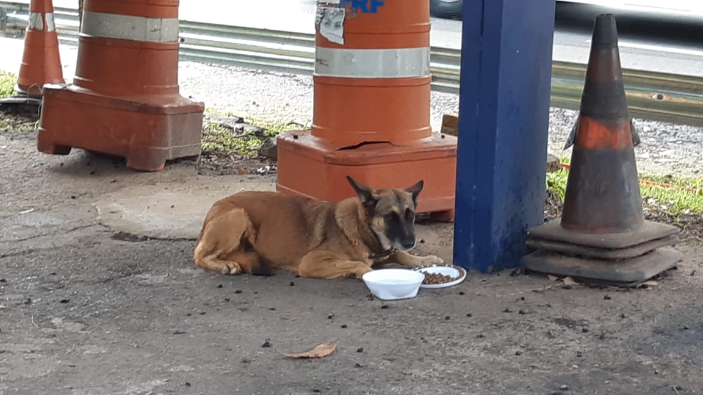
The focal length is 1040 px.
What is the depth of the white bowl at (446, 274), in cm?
562.9
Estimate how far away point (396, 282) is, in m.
5.297
